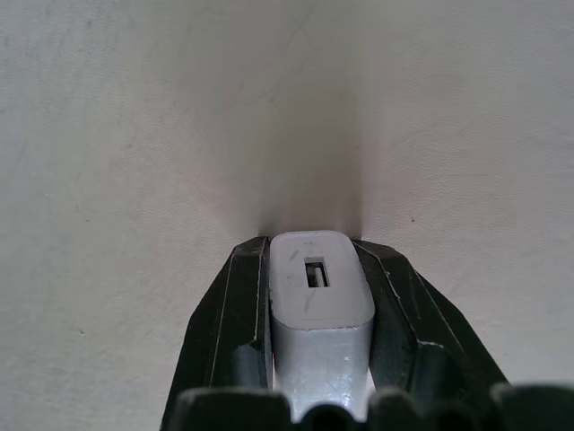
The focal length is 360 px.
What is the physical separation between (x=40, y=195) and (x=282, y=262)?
0.07 metres

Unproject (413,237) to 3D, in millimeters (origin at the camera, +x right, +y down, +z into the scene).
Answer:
(39, 7, 105)

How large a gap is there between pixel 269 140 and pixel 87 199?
0.173ft

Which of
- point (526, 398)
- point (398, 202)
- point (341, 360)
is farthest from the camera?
point (398, 202)

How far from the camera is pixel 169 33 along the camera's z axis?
0.266ft

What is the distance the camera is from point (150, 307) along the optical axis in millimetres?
113

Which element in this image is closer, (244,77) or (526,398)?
(526,398)

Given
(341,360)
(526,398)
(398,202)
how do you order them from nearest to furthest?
(526,398) < (341,360) < (398,202)

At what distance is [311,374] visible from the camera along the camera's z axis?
0.252ft

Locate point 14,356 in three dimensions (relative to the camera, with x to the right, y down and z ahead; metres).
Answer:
(-0.092, 0.048, 0.120)

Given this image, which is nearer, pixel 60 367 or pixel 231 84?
pixel 231 84

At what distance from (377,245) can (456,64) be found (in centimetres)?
4.8

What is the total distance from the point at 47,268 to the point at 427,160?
115 mm

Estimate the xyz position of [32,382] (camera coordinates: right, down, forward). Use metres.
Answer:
(-0.090, 0.060, 0.126)

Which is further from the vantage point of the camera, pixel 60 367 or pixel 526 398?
pixel 60 367

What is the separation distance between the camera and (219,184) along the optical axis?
0.10 m

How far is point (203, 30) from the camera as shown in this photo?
0.266 feet

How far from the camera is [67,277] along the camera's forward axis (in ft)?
0.35

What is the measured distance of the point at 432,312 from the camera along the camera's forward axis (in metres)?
0.07

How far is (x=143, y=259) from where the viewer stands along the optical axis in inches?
4.14

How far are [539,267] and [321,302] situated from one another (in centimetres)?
8.1

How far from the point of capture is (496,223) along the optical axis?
0.341 ft

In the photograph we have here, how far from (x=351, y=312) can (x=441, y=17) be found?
0.07 m
